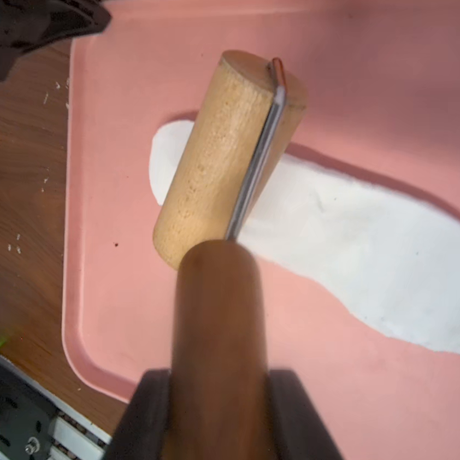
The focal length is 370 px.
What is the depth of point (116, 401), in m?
0.298
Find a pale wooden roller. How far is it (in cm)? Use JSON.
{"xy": [238, 99], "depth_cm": 12.7}
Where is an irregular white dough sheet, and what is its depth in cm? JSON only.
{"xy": [413, 271], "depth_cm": 20.3}
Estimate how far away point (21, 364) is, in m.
0.342
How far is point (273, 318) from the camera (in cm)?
24.1
